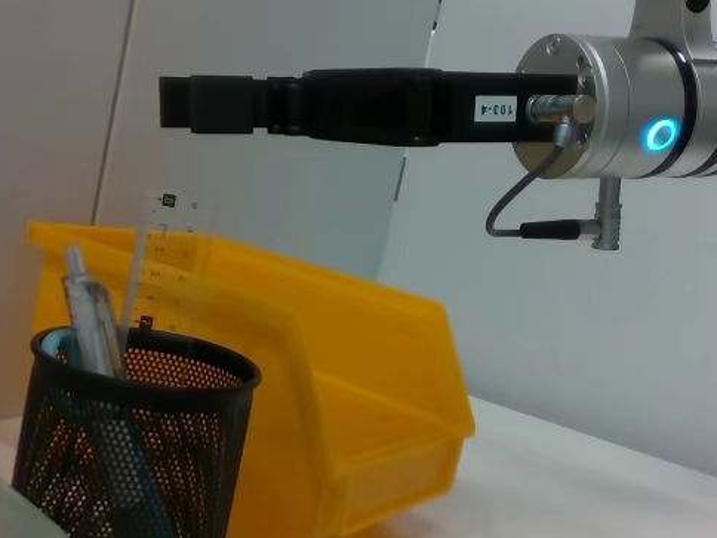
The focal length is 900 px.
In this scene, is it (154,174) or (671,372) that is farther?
(671,372)

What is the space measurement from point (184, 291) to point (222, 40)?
0.941ft

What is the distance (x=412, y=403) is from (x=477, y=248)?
1.257 ft

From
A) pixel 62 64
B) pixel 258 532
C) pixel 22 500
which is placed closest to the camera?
pixel 22 500

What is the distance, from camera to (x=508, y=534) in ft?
1.70

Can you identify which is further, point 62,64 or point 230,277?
point 230,277

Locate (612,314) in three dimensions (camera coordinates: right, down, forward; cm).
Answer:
(22.5, 4.1, 81.1)

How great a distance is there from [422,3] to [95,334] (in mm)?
608

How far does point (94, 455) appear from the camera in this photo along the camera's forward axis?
29.6 cm

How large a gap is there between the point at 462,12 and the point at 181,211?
0.57m

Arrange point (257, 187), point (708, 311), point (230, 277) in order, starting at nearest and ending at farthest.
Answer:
point (230, 277), point (257, 187), point (708, 311)

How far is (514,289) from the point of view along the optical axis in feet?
2.79

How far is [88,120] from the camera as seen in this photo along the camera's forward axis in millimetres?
523

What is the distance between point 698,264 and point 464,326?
0.21m

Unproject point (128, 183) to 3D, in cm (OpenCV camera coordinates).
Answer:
(-14.5, -5.4, 56.4)

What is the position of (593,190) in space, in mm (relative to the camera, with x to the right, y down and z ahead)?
(210, -71, 818)

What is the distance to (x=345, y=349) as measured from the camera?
1.718ft

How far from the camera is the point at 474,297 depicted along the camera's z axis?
866mm

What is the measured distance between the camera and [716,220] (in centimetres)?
77.5

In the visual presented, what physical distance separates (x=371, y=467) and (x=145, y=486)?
133 mm

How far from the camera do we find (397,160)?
0.89 m

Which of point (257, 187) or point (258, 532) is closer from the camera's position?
point (258, 532)

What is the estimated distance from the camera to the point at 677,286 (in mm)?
788
